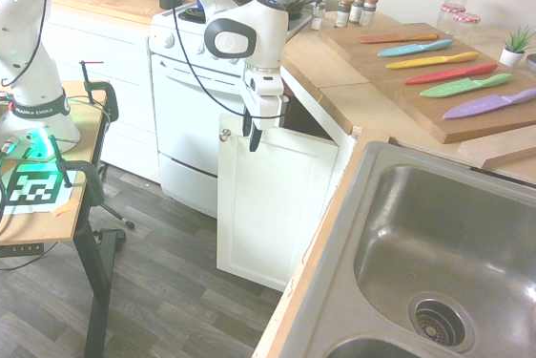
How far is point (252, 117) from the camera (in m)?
0.967
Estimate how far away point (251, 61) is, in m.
0.818
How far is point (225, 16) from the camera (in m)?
0.763
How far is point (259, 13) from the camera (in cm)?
75.9
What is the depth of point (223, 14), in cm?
76.9
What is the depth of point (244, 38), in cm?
76.5
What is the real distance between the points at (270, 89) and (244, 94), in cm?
15.1
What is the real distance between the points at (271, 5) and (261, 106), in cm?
20.4
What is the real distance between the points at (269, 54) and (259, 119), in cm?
13.9
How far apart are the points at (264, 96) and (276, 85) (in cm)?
3.4
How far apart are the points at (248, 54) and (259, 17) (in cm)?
7.7
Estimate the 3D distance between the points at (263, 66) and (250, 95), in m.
0.099
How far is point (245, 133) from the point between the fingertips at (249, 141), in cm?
3.2
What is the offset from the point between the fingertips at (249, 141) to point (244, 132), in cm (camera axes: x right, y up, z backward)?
-1.2, 2.6, -1.8
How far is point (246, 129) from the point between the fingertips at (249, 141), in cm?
3.6
